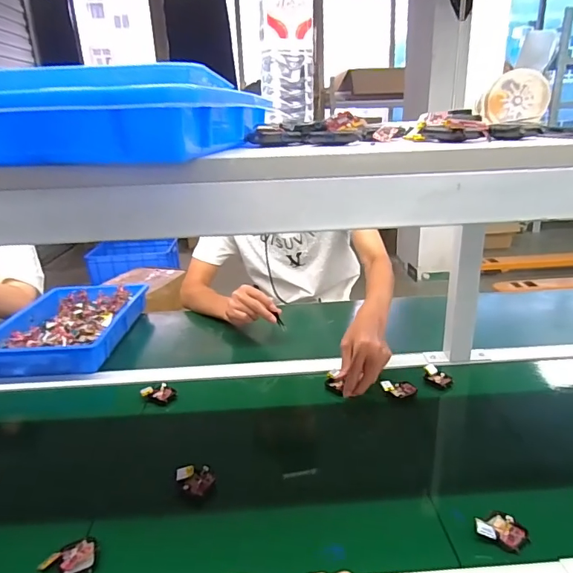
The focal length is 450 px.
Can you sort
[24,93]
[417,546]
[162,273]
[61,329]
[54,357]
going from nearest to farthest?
[24,93], [417,546], [54,357], [61,329], [162,273]

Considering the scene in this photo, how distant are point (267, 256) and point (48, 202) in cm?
81.7

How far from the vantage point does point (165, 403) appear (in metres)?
0.748

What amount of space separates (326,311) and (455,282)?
0.522 m

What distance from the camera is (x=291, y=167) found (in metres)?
0.320

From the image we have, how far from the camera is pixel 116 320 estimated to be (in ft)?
3.067

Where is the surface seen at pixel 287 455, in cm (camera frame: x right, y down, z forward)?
(0.3, 45.2, 120.1)

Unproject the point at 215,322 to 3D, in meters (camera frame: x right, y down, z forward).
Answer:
(-0.161, 0.084, 1.034)

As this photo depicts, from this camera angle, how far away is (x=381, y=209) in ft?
1.072

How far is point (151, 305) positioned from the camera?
2496 millimetres

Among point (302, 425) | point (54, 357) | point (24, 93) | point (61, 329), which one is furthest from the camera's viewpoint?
point (302, 425)

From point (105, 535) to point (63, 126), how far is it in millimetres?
449

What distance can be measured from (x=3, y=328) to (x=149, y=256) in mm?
1952

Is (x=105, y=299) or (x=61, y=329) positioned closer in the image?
(x=61, y=329)

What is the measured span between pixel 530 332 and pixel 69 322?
1.231m

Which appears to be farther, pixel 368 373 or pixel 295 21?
pixel 368 373

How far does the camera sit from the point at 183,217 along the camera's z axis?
326 millimetres

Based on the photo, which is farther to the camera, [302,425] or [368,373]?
[302,425]

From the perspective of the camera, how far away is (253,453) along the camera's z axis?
1.249 m

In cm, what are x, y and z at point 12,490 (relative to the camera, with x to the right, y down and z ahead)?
(-74.0, 55.2, 122.7)

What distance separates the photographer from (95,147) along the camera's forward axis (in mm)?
280

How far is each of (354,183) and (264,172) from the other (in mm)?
64

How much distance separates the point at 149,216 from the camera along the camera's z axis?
0.326 meters
